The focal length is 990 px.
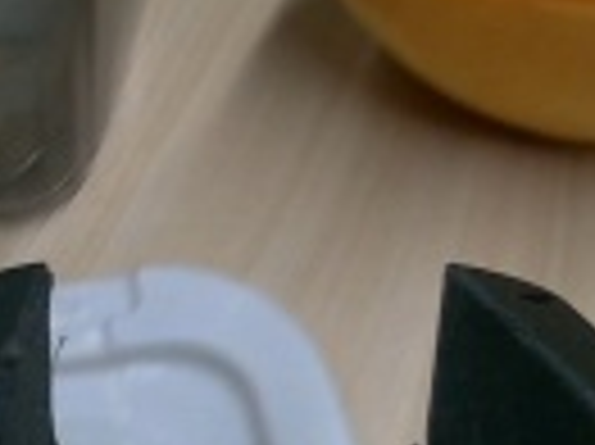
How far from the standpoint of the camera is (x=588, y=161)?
27.8cm

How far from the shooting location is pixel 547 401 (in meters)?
0.084

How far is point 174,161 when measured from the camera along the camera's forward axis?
10.47 inches

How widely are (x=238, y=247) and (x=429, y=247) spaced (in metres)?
0.048

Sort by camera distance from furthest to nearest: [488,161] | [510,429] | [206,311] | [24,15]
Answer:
[488,161]
[206,311]
[24,15]
[510,429]

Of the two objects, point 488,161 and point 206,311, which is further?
point 488,161

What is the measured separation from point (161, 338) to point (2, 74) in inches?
2.61

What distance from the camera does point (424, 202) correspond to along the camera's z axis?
0.263m

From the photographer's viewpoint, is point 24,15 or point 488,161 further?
point 488,161

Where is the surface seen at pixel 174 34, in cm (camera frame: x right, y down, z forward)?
(-3.8, -5.7, 30.1)

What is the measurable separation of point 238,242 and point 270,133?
0.134 ft

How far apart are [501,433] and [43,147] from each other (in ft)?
0.529

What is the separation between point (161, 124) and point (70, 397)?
0.316ft

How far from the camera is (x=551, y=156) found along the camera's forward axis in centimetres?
27.9

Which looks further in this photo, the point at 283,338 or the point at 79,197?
the point at 79,197

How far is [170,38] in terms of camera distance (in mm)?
300

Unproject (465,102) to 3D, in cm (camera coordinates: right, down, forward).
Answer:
(4.3, -3.1, 26.8)

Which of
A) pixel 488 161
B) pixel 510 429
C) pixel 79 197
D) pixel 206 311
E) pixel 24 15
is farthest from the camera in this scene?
pixel 488 161

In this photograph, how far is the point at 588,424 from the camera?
0.254 ft

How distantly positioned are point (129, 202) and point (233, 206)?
2.7 centimetres

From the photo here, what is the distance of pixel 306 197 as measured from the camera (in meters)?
0.262

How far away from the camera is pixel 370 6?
25.1 centimetres

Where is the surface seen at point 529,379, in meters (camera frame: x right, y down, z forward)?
(0.019, 0.013, 0.087)
